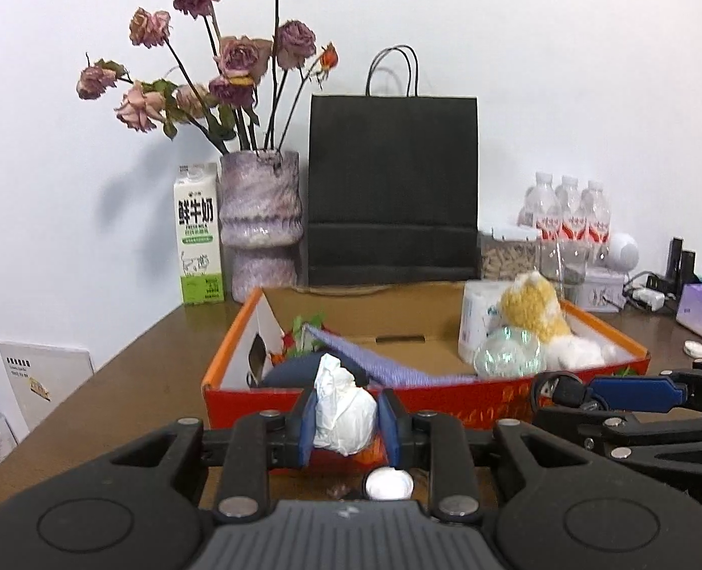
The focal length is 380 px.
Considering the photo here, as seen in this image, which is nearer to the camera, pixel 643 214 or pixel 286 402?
pixel 286 402

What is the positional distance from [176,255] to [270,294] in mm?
378

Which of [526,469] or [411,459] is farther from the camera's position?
[411,459]

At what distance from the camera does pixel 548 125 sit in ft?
1.99

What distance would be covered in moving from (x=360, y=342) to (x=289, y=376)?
215 mm

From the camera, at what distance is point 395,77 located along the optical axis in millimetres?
600

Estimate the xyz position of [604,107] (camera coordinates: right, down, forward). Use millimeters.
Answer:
(523, -377, 585)

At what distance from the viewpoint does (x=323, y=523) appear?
53mm

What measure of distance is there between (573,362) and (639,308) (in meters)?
0.47

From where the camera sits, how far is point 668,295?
606mm

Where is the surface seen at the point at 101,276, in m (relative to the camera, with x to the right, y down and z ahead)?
(-0.557, -0.025, 0.707)

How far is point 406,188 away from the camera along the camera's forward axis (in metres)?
0.55

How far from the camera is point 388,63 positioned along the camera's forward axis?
593 millimetres

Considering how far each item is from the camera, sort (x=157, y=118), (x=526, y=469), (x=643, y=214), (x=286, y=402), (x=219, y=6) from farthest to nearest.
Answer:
(x=643, y=214), (x=219, y=6), (x=157, y=118), (x=286, y=402), (x=526, y=469)

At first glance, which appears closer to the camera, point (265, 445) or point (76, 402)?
point (265, 445)

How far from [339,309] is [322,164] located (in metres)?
0.24

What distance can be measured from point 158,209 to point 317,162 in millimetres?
357

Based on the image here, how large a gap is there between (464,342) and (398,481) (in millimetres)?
209

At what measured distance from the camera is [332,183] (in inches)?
21.57

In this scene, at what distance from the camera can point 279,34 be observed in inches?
16.67

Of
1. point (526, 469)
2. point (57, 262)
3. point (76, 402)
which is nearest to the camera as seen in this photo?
point (526, 469)

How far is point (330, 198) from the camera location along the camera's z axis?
1.814 ft

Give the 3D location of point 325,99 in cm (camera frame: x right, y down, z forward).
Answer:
(-3.8, -28.2, 52.4)
